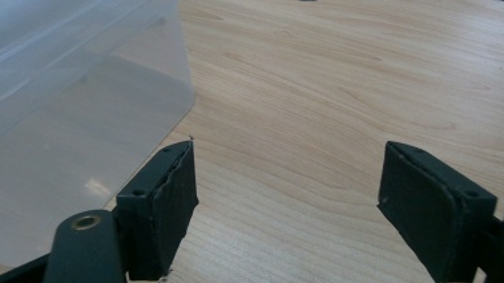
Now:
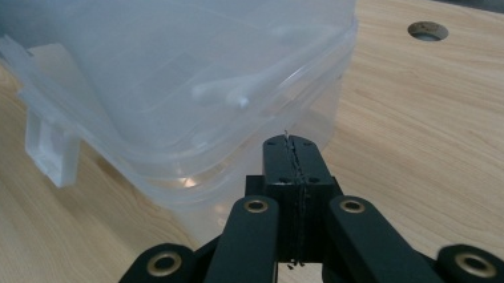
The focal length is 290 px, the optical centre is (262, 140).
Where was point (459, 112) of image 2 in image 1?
[331, 69]
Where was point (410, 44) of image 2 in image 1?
[287, 4]
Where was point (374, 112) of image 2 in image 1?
[243, 75]
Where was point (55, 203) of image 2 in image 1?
out of view
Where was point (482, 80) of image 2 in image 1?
[354, 37]
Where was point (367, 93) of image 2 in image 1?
[238, 56]
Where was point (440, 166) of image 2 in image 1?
[308, 126]
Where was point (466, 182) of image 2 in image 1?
[333, 140]
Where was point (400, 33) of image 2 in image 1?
out of view
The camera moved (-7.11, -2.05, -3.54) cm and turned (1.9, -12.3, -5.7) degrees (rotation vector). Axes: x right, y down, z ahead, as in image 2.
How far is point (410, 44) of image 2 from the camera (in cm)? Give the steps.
In image 1: (287, 4)
Lens distortion: small
With the camera's turn undone = (287, 4) rotated by (-1.9, 12.3, 5.7) degrees = (365, 16)
Parallax in x = 365 - 410 = -45 px
Pixels from centre = 365 - 262 = 103 px
Depth = (focal length * move right - pixels from centre * move ahead) / parallax = (290 * (-7.11) - 103 * (-3.54)) / (-45) = (-2061.9 - (-364.62)) / (-45) = -1697.28 / (-45) = 37.7 cm
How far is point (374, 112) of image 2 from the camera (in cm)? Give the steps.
In image 1: (243, 75)
Lens distortion: small
With the camera's turn undone = (243, 75) rotated by (-1.9, 12.3, 5.7) degrees = (312, 86)
Parallax in x = 312 - 374 = -62 px
Pixels from centre = 312 - 262 = 50 px
Depth = (focal length * move right - pixels from centre * move ahead) / parallax = (290 * (-7.11) - 50 * (-3.54)) / (-62) = (-2061.9 - (-177)) / (-62) = -1884.9 / (-62) = 30.4 cm
